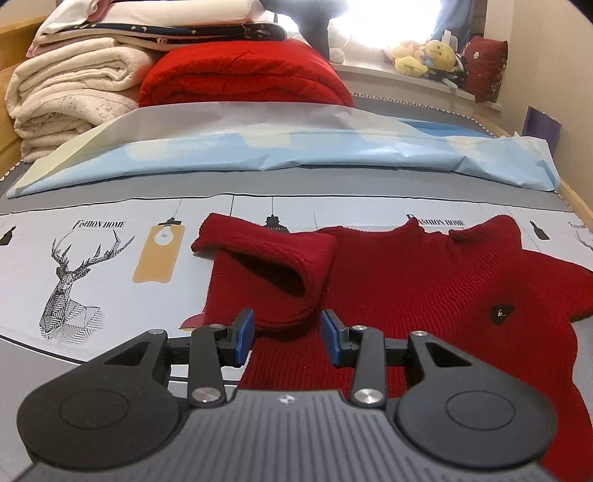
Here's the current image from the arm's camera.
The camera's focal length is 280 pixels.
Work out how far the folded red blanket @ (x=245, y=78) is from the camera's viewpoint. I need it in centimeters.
Somewhere near 58.7 cm.

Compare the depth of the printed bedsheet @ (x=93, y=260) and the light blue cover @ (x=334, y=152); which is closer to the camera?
The printed bedsheet sits closer.

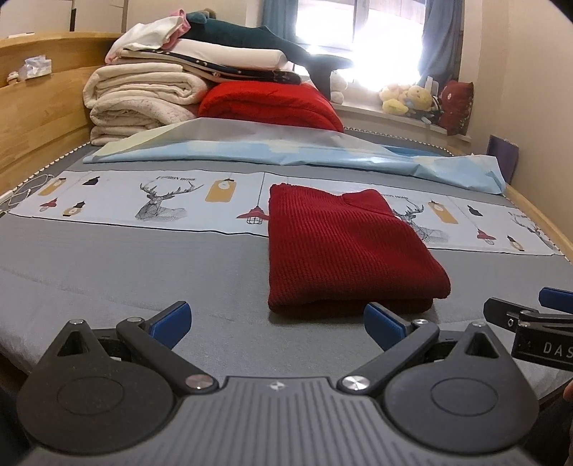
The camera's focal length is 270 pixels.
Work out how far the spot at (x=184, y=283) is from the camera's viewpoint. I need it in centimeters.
Somewhere near 40.4 cm.

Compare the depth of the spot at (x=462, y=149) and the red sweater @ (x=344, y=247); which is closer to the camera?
The red sweater @ (x=344, y=247) sits closer.

